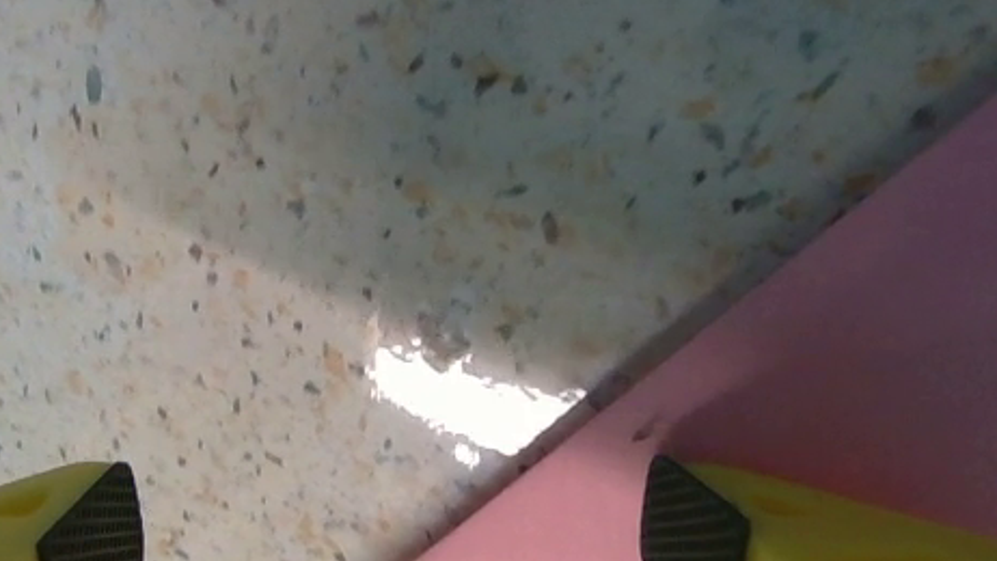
Question: I need to center on the pink sheet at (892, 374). Shift left or right?
Answer: right

Question: Based on the wrist camera, what up or down move of the end effector aligns it with the pink sheet?
Answer: up: 1.9 cm

